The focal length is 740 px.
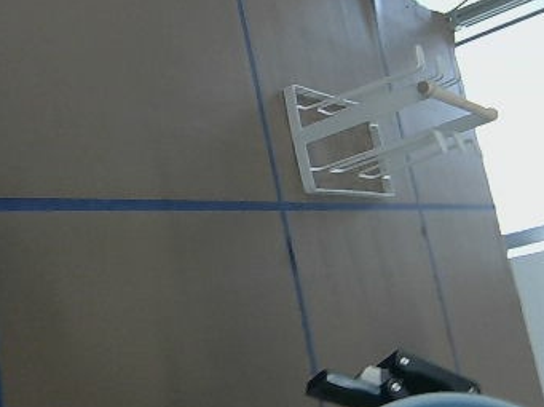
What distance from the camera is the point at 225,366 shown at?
66.9cm

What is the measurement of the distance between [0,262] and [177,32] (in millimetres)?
336

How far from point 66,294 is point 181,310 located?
12.7 cm

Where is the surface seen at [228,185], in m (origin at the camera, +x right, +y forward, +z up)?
(-0.044, 0.746, 0.018)

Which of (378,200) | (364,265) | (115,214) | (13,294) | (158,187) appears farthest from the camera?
(378,200)

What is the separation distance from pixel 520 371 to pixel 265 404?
31.54 inches

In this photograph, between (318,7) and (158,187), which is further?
(318,7)

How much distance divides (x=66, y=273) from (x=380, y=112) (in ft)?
1.389

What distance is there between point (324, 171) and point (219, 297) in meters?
0.293

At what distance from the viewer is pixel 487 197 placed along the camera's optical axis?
1.468m

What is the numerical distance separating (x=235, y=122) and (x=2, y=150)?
1.024 feet

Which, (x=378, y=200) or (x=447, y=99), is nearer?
(x=447, y=99)

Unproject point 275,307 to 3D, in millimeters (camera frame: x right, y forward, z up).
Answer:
(3, 762, -106)

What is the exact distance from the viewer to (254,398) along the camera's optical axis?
0.693m

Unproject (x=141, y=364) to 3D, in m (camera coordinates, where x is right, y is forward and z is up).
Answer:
(-0.103, 0.582, -0.127)

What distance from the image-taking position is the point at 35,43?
0.575 metres

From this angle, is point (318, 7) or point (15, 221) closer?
point (15, 221)

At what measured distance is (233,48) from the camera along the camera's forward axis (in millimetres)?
823

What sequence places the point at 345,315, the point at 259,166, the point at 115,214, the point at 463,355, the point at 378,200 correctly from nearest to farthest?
the point at 115,214
the point at 259,166
the point at 345,315
the point at 378,200
the point at 463,355

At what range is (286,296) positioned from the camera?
785mm

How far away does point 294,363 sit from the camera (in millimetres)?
764

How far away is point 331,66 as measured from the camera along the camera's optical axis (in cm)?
102.8

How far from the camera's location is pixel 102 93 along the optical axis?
62.4 centimetres
